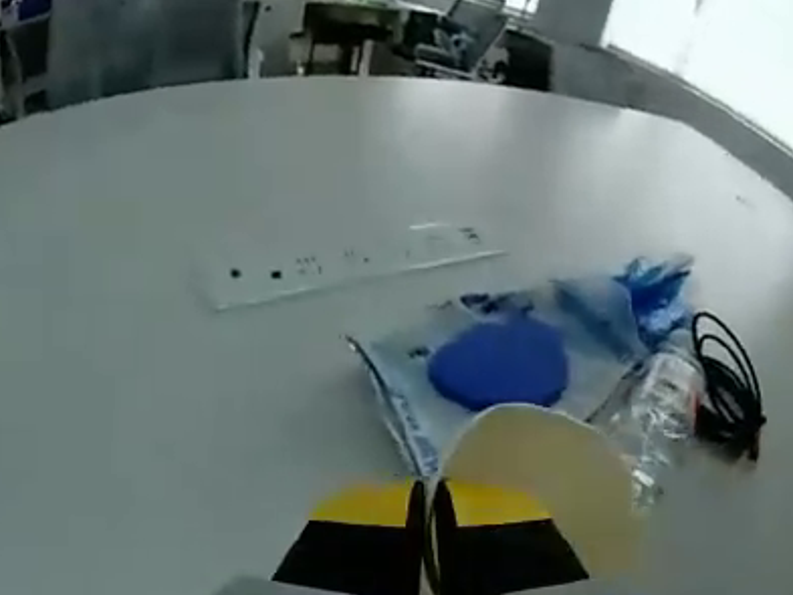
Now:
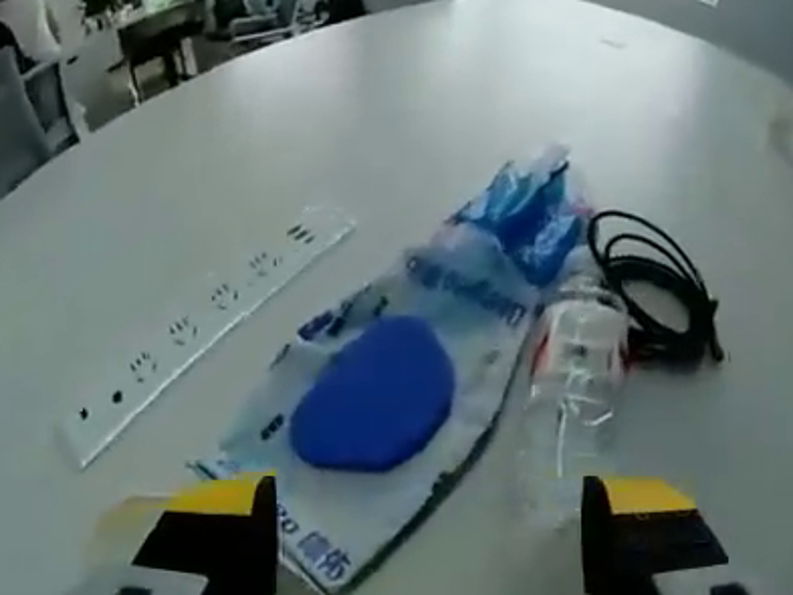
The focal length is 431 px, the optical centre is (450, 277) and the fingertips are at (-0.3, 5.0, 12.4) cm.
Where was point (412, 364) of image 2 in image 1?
[539, 356]
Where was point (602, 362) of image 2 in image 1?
[683, 402]
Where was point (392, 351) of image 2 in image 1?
[526, 341]
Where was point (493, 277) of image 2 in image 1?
[616, 322]
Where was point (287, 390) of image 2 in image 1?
[436, 333]
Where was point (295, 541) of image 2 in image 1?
[412, 436]
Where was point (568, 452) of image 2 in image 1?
[651, 449]
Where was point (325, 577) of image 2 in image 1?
[425, 471]
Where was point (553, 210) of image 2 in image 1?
[666, 303]
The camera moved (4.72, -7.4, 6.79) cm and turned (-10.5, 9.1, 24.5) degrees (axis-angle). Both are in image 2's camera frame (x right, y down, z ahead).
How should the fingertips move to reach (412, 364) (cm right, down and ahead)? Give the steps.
Same point in image 1: (539, 356)
Lens distortion: small
With the camera's turn undone = (539, 356) rotated by (10.5, -9.1, -24.5) degrees = (478, 249)
Disparity in y = 249 - 364 = -115 px
Pixels from centre = 249 - 277 = -28 px
Depth = (focal length * move down - pixels from centre * move ahead) / disparity = (431 * (-7.4) - (-28) * 6.79) / (-115) = (-3189.4 - (-190.12)) / (-115) = -2999.28 / (-115) = 26.1 cm
Right of the camera = (x - centre x) * depth / focal length = (412 - 450) * 26.1 / 431 = -2.3 cm
Down from the camera = (y - centre y) * depth / focal length = (364 - 277) * 26.1 / 431 = 5.3 cm
Offset = (right, down, depth) - fingertips = (-2.3, 5.3, 26.1) - (-0.3, 5.0, 12.4) = (-2.0, 0.3, 13.7) cm
Between the fingers? no
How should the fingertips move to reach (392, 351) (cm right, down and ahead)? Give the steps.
Same point in image 1: (526, 341)
Lens distortion: small
With the camera's turn undone = (526, 341) rotated by (10.5, -9.1, -24.5) degrees = (461, 241)
Disparity in y = 241 - 351 = -110 px
Pixels from centre = 241 - 277 = -36 px
Depth = (focal length * move down - pixels from centre * move ahead) / disparity = (431 * (-7.4) - (-36) * 6.79) / (-110) = (-3189.4 - (-244.44)) / (-110) = -2944.96 / (-110) = 26.8 cm
Right of the camera = (x - centre x) * depth / focal length = (392 - 450) * 26.8 / 431 = -3.6 cm
Down from the camera = (y - centre y) * depth / focal length = (351 - 277) * 26.8 / 431 = 4.6 cm
Offset = (right, down, depth) - fingertips = (-3.6, 4.6, 26.8) - (-0.3, 5.0, 12.4) = (-3.3, -0.4, 14.4) cm
Between the fingers? no
